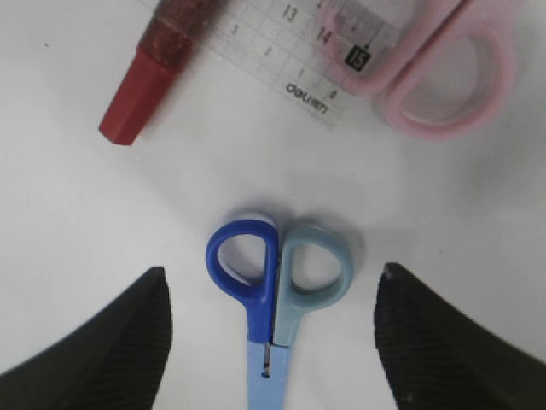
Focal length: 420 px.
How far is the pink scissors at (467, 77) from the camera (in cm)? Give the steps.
Physical span ≈ 3.3 cm
Edge pixels: (414, 23), (499, 109)
Span in pixels = √((499 − 414)² + (109 − 23)²) = 121 px
Depth = focal length × physical span ÷ span in pixels = 420 × 3.3 ÷ 121 = 11.5 cm
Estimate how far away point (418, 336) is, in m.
0.090
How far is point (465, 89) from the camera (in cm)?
11.6
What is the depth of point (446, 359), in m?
0.077
